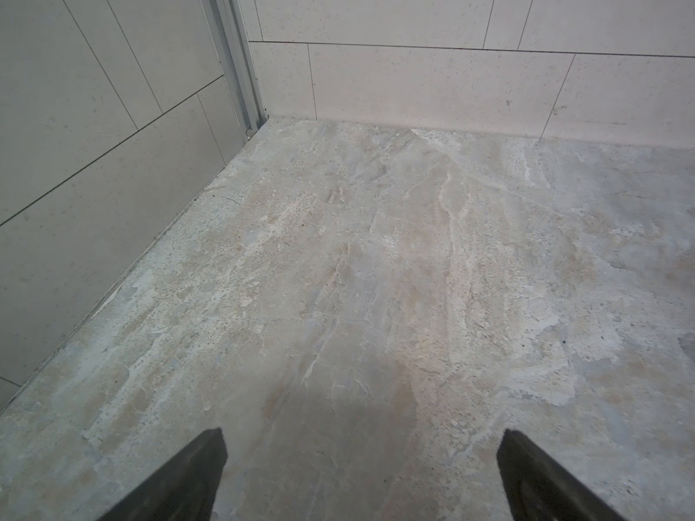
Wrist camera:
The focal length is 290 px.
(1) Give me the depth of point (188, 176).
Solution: Estimated at 14.6 in.
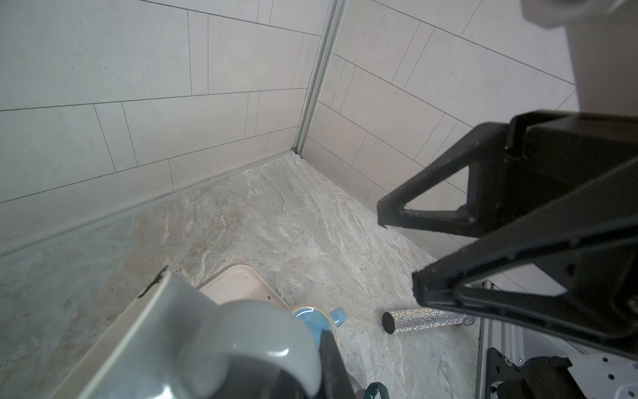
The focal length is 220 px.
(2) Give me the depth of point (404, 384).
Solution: Estimated at 15.5 in.
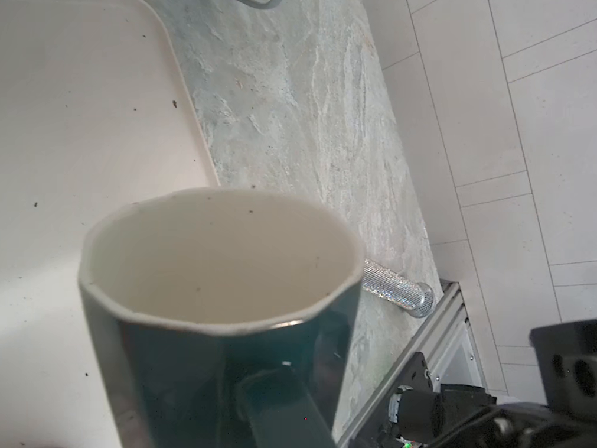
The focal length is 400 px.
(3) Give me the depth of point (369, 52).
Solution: Estimated at 25.9 in.
